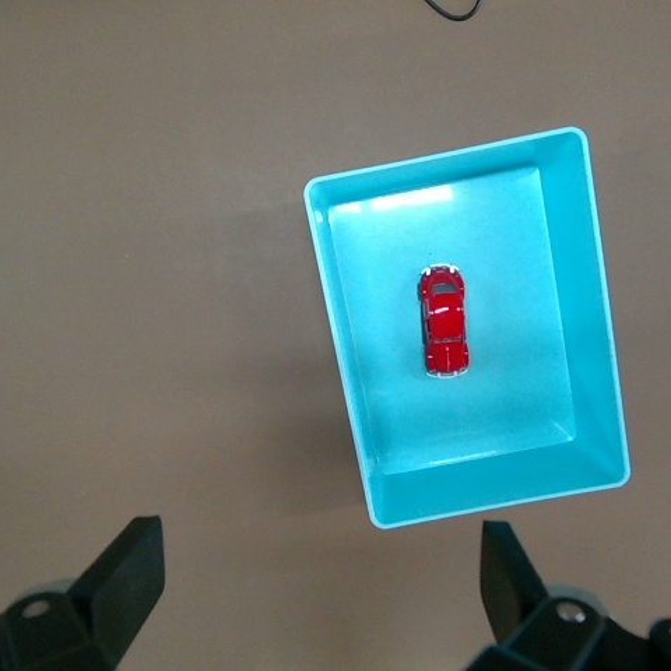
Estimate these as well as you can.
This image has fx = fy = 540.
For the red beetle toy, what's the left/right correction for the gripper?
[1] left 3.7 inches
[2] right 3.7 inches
[2]
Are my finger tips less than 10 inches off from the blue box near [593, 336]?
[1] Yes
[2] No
[2]
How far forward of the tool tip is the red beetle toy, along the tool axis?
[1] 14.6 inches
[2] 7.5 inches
[1]
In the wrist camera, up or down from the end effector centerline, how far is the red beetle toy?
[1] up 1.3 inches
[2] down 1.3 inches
[1]
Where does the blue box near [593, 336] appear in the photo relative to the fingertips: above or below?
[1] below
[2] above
[2]
